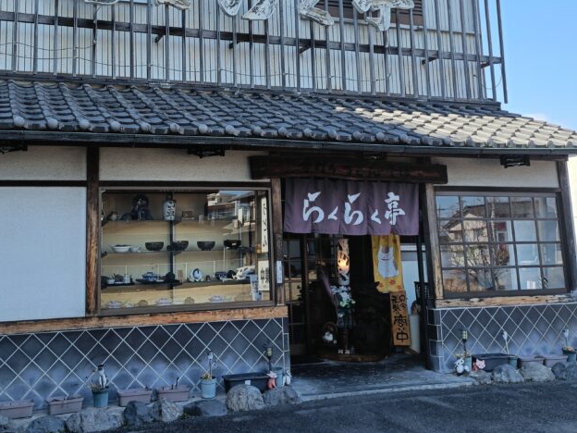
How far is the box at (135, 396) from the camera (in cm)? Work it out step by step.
Endpoints: (117, 399), (152, 393)
Real size ≈ 30.4 cm
Size in pixels = sqrt((152 - 117)^2 + (399 - 393)^2) = 36 px
Focal length ≈ 680 px
Distance from the camera = focal length * real size / size in pixels = 680 * 30.4 / 36 = 574.2 cm
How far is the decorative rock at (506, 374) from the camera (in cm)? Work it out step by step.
Endpoints: (492, 377), (523, 377)
Real size ≈ 32.4 cm
Size in pixels = 523 - 492 = 31 px
Distance from the camera = focal length * real size / size in pixels = 680 * 32.4 / 31 = 710.7 cm
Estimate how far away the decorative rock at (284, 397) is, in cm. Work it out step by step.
Endpoints: (263, 398), (298, 394)
Real size ≈ 32.1 cm
Size in pixels = sqrt((298 - 263)^2 + (398 - 394)^2) = 35 px
Distance from the camera = focal length * real size / size in pixels = 680 * 32.1 / 35 = 623.7 cm
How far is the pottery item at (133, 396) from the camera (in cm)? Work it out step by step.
Endpoints: (117, 399), (152, 393)
Real size ≈ 30.5 cm
Size in pixels = sqrt((152 - 117)^2 + (399 - 393)^2) = 36 px
Distance from the camera = focal length * real size / size in pixels = 680 * 30.5 / 36 = 576.1 cm
